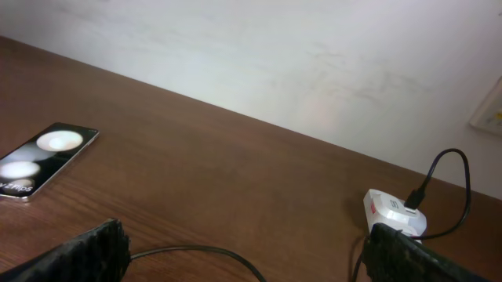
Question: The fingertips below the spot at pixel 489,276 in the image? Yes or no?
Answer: no

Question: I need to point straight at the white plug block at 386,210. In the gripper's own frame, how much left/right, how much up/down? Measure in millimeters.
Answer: 181 millimeters right and 153 millimeters down

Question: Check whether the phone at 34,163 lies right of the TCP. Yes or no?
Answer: no

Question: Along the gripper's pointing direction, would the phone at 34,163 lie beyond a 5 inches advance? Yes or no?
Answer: yes

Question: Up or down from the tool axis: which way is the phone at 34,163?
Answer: down

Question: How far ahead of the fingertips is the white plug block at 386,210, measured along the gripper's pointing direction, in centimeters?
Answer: 19.6 centimeters

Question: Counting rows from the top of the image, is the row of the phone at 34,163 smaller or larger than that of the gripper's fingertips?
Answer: smaller

